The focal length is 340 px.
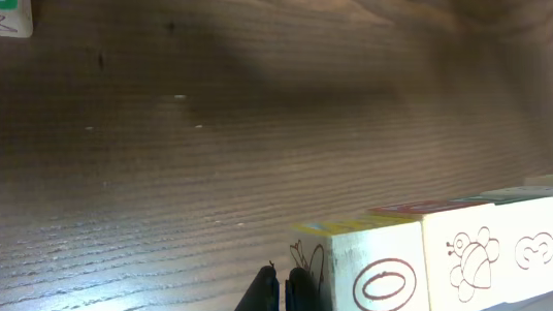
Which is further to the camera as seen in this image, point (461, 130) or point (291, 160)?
point (461, 130)

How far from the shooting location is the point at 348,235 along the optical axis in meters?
0.085

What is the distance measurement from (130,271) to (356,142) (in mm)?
157

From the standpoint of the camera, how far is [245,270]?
188 millimetres

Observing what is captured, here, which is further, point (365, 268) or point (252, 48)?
point (252, 48)

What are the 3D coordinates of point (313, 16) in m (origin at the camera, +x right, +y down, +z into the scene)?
(0.023, -0.087, 0.213)

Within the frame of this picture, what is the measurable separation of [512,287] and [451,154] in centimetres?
19.7

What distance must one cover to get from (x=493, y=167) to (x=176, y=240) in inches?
11.74

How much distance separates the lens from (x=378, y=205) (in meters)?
0.239

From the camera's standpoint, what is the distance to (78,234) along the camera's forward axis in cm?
14.9

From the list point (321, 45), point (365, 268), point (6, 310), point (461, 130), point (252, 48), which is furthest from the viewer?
point (461, 130)

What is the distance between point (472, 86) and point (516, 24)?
10.5cm

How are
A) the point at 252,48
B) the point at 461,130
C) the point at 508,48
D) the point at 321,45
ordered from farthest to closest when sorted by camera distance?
the point at 508,48 → the point at 461,130 → the point at 321,45 → the point at 252,48

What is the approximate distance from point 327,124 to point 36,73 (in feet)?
0.506

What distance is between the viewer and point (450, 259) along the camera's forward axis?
0.308 feet

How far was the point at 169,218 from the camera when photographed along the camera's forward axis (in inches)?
6.64

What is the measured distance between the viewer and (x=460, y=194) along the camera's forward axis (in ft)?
0.946

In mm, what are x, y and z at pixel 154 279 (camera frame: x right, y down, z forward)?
(-60, 61, 164)

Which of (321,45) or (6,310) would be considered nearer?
(6,310)

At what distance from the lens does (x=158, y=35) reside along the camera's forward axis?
0.167 metres

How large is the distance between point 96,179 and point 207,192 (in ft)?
0.173

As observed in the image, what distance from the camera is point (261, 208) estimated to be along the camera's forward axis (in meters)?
0.194

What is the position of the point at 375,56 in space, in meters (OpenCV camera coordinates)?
(0.070, -0.070, 0.239)
